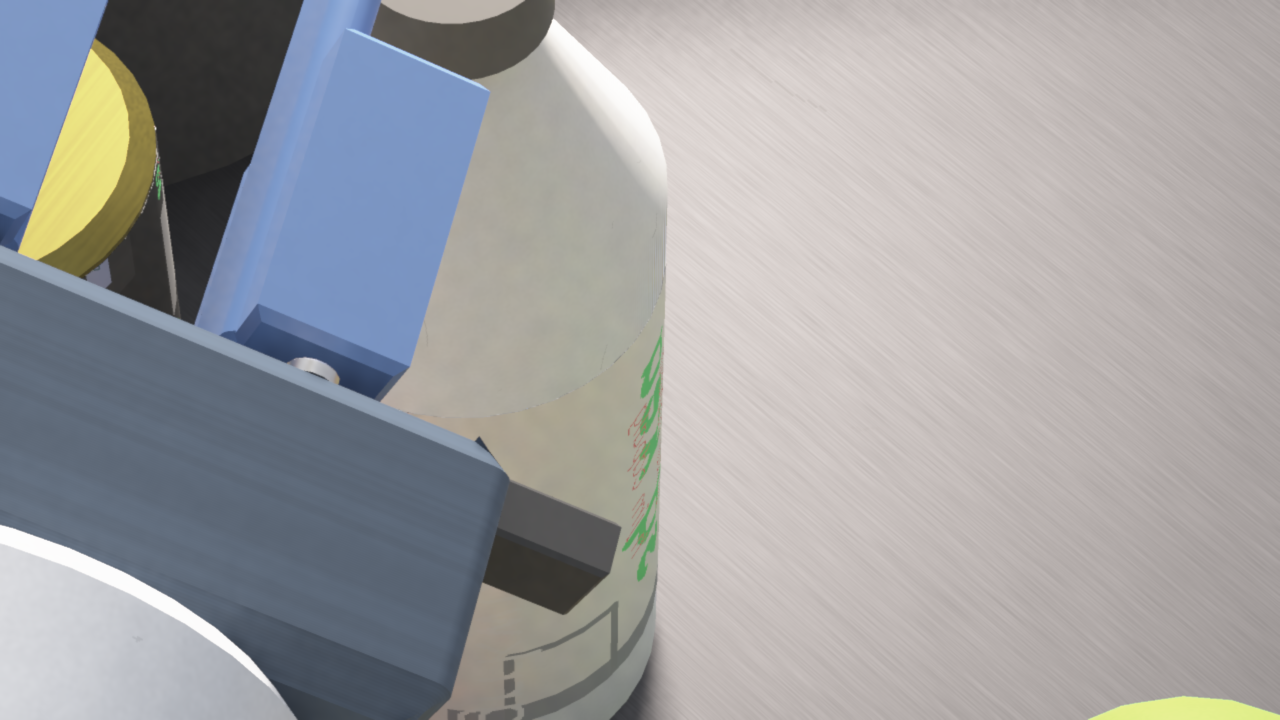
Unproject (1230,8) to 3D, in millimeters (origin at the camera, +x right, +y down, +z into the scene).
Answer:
(121, -72, 839)

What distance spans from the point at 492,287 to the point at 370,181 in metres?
0.250

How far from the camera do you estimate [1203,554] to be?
2.495 ft

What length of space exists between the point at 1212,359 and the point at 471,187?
0.220 meters

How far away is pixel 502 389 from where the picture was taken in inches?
25.11

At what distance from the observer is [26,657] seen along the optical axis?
324mm

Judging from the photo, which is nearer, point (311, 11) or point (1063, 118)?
point (311, 11)

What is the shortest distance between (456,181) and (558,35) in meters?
0.249

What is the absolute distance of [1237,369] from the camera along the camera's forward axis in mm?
786

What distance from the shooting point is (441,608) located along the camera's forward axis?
350 millimetres

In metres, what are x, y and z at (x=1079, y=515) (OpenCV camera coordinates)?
(0.082, 0.029, 0.765)

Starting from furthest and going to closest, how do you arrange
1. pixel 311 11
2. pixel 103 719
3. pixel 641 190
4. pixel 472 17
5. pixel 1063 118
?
pixel 1063 118 → pixel 641 190 → pixel 472 17 → pixel 311 11 → pixel 103 719

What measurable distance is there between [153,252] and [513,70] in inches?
3.48

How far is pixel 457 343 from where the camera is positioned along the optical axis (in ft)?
2.058

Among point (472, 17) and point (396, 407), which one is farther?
point (396, 407)

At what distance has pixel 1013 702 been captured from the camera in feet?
2.432

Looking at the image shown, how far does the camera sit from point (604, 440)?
664mm

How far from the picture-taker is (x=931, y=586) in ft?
2.480

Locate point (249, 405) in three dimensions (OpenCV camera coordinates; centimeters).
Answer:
(-3.3, 0.4, 35.1)

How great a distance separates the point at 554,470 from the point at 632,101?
61 millimetres

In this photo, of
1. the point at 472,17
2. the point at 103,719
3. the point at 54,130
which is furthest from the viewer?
the point at 472,17

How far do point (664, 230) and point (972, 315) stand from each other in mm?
156

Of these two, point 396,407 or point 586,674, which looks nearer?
point 396,407
